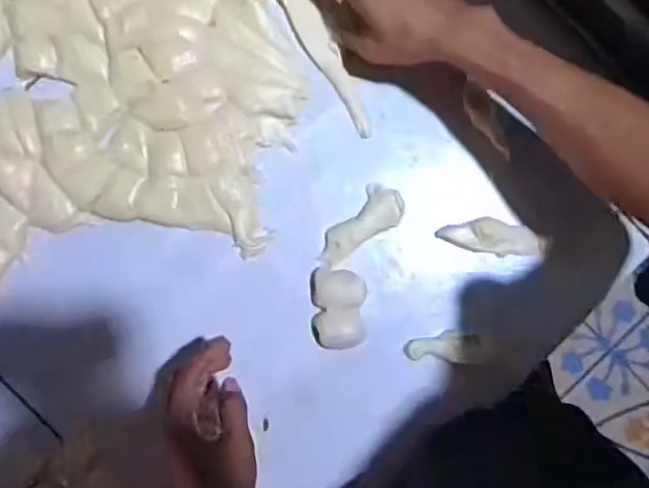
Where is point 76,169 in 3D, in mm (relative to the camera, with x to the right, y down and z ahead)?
(-215, -65, 580)

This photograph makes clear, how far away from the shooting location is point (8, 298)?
1.918ft

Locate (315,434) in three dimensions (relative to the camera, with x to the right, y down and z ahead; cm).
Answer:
(-0.8, 16.4, 57.5)

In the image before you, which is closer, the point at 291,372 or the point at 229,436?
the point at 229,436

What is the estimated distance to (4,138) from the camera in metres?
0.574

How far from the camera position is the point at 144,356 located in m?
0.605

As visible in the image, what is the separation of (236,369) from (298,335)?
64mm

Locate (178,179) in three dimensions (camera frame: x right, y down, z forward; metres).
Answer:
(-0.127, -0.056, 0.580)

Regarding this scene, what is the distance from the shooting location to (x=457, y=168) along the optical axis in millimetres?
607

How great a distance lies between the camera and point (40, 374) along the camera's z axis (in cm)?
59.3

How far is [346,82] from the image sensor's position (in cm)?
59.8

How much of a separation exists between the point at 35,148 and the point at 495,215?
1.349 feet

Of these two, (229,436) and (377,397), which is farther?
(377,397)

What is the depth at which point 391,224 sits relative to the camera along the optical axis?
59.8cm

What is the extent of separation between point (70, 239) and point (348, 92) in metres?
0.279

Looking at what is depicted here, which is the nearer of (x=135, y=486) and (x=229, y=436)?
(x=229, y=436)

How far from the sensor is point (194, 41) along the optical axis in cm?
58.4

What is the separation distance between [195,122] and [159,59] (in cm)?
6.3

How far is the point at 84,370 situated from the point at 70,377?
1.3 centimetres

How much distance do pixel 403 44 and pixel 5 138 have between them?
1.134 feet

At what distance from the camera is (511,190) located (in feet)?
1.991
